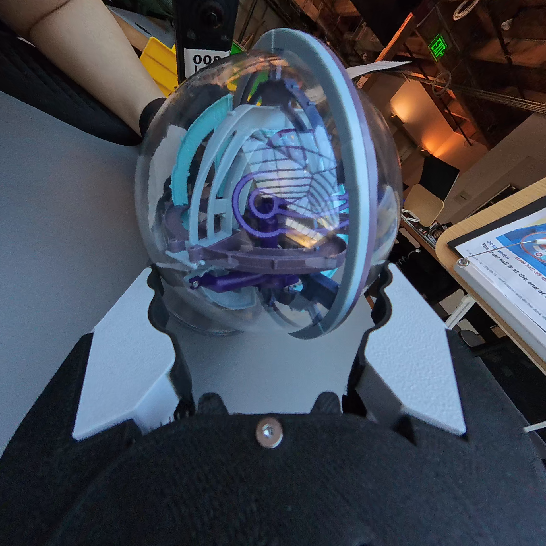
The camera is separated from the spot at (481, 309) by 54.8 inches.
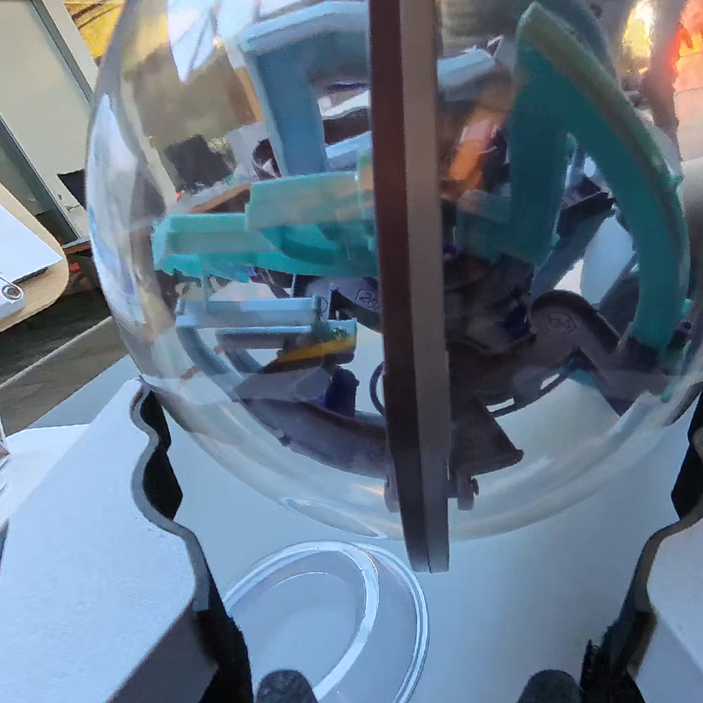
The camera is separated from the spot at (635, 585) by 2.5 inches.
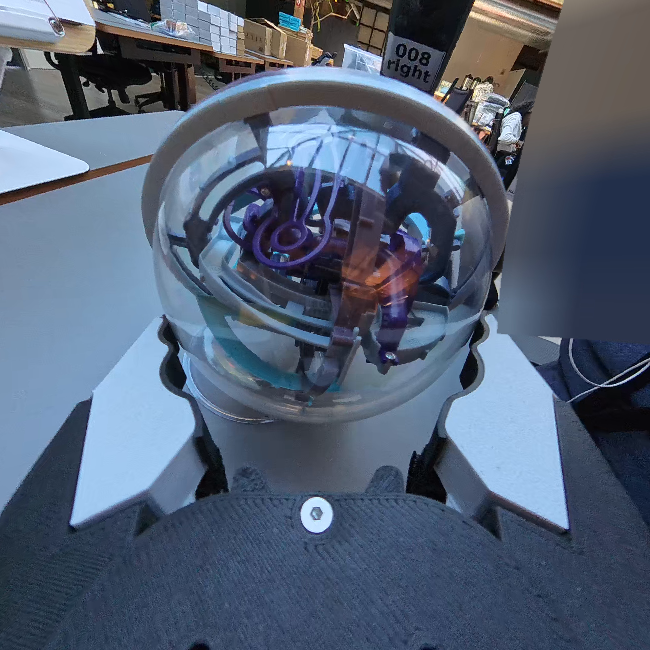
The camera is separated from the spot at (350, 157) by 3.2 inches.
